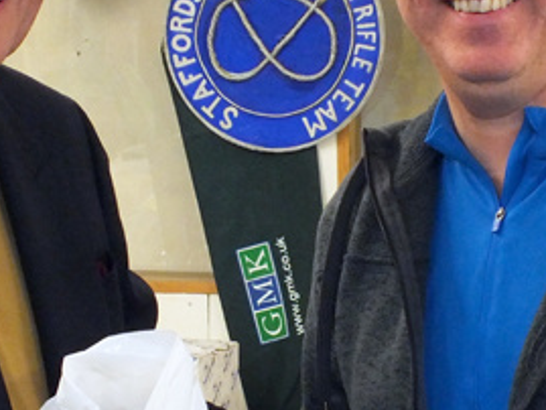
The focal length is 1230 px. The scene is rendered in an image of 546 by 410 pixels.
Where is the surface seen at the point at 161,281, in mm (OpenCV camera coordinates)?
(-229, 157, 2536)

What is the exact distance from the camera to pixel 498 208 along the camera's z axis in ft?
4.12

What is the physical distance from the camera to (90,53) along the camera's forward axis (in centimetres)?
260

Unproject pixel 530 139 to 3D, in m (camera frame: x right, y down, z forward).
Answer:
(0.26, -0.07, 1.23)

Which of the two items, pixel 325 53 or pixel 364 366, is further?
pixel 325 53

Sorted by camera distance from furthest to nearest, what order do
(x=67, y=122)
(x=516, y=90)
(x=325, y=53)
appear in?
(x=325, y=53) > (x=67, y=122) > (x=516, y=90)

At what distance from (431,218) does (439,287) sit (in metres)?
0.08

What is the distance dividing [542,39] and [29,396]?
25.4 inches

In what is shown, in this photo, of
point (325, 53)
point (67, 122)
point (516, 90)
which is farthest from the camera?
point (325, 53)

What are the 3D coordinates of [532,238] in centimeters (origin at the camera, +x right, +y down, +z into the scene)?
(26, 3, 121)

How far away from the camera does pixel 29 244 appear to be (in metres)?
1.34

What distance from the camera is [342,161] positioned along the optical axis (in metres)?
2.45

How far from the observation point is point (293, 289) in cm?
245

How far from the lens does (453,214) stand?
1.30m

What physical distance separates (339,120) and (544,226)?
4.00 ft

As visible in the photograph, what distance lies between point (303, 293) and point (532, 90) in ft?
4.14

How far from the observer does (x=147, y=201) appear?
2.60m

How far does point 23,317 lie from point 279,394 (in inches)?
46.4

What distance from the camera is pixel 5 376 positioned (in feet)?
4.18

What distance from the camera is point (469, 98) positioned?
126 centimetres

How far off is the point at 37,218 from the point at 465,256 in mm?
472

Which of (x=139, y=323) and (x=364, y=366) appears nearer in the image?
(x=364, y=366)

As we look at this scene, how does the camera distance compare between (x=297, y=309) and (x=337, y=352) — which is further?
(x=297, y=309)
